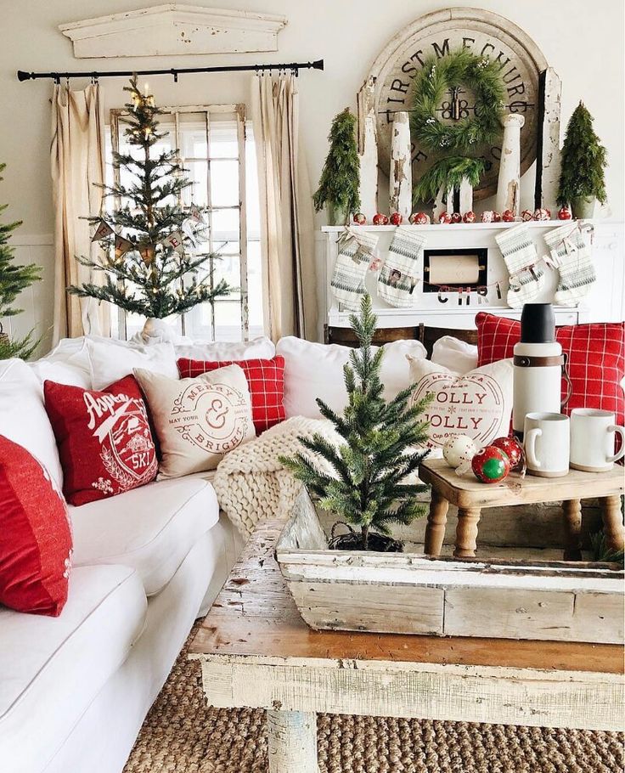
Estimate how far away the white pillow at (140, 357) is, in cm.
230.7
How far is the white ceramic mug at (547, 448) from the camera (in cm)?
117.1
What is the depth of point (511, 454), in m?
1.178
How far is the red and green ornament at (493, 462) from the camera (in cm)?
115.3
